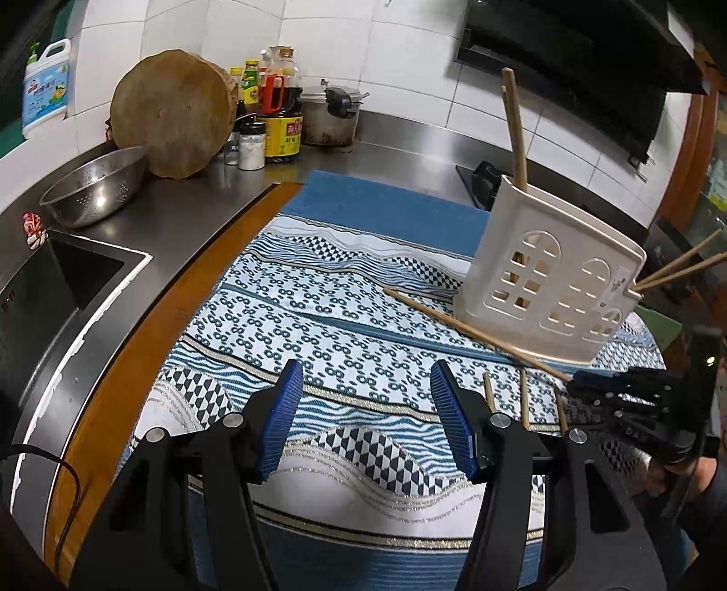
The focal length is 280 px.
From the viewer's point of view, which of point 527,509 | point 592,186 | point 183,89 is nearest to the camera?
point 527,509

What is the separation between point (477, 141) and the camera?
83.1 cm

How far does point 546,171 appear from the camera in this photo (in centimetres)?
83.4

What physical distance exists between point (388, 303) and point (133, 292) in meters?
0.296

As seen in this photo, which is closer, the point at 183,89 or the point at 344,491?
the point at 344,491

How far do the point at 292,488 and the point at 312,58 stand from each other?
3.670ft

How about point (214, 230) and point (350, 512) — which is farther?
point (214, 230)

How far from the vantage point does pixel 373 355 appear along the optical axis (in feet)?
0.743

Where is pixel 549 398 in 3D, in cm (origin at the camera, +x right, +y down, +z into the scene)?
(17.7, 10.1, 21.7)

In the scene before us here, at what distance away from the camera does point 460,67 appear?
0.675 metres

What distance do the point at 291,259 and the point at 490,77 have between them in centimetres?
94.8

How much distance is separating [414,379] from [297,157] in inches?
25.13

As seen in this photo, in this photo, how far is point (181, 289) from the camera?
253 millimetres

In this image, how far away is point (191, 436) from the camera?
67mm

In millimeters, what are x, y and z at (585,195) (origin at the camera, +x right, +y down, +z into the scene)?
(907, -409, 842)

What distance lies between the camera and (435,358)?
9.39 inches

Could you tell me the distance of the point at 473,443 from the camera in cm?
6.9
